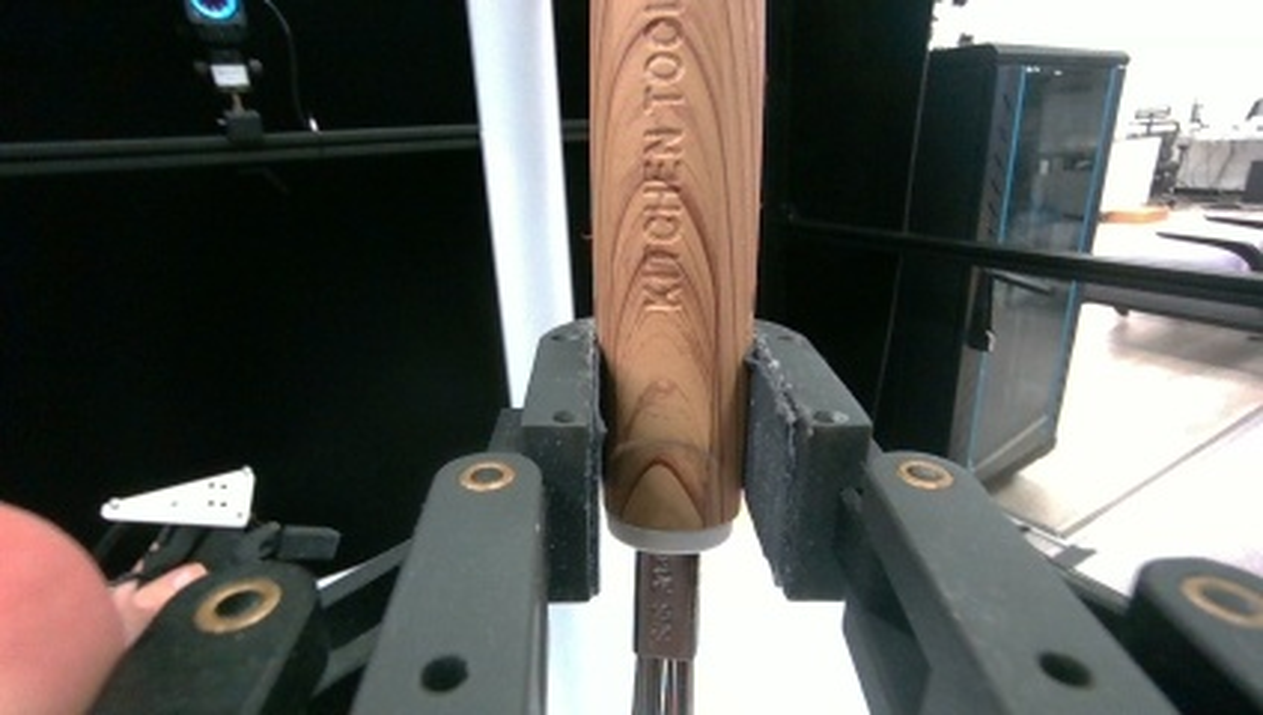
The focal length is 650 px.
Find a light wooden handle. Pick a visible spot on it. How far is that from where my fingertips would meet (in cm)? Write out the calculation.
Where the fingertips would meet: at (681, 394), depth: about 11.2 cm
Light wooden handle: at (677, 49), depth: about 8.2 cm
Forward = object depth - fingertip depth = 8.2 - 11.2 = -3.0 cm
Right of the fingertips: about -0.3 cm
Down from the fingertips: about -4.6 cm
Distance = sqrt(forward^2 + right^2 + down^2) = sqrt((-3.0)^2 + (-0.3)^2 + (-4.6)^2) = 5.5 cm
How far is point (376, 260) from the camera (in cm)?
114.0
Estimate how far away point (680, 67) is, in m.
0.083
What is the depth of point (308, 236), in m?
1.072
